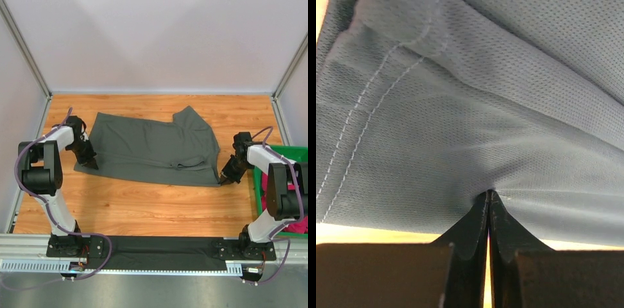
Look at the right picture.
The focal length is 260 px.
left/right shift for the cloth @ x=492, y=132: 0.002 m right
